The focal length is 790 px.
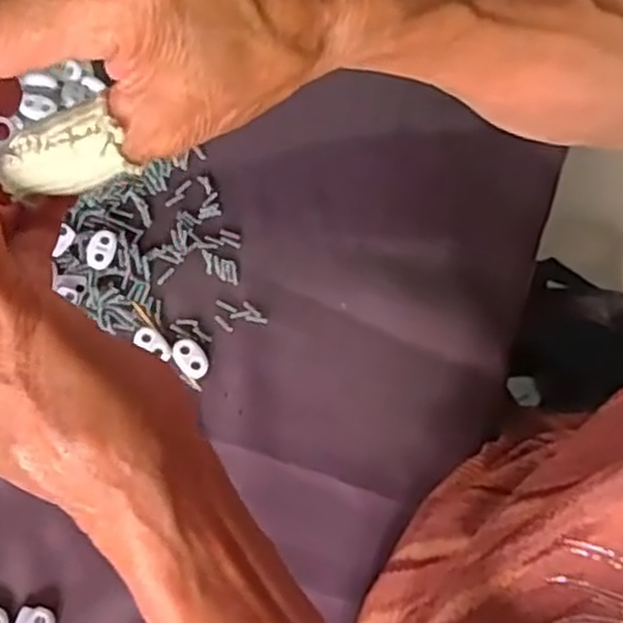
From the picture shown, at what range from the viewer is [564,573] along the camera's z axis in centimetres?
31.6

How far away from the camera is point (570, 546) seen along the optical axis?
314 millimetres

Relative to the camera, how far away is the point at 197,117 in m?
0.205

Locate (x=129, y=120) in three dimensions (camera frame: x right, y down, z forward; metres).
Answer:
(-0.048, -0.050, 0.199)

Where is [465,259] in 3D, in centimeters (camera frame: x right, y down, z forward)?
(8.2, -3.0, 47.3)

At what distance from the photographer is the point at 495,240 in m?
0.476

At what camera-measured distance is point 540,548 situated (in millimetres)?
318

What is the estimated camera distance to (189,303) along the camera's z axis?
43.5 cm

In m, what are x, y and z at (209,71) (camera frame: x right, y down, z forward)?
(-0.026, -0.061, 0.198)

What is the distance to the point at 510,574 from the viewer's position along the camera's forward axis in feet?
1.069

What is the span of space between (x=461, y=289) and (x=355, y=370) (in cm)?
7.8

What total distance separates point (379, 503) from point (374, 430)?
37mm

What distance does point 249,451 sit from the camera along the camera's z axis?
0.417 metres

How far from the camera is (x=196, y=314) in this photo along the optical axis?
1.424ft

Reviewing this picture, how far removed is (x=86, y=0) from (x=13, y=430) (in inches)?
4.17

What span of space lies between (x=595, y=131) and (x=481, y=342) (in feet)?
0.484

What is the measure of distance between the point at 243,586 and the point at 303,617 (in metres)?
0.030

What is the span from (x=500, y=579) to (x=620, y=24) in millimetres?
211
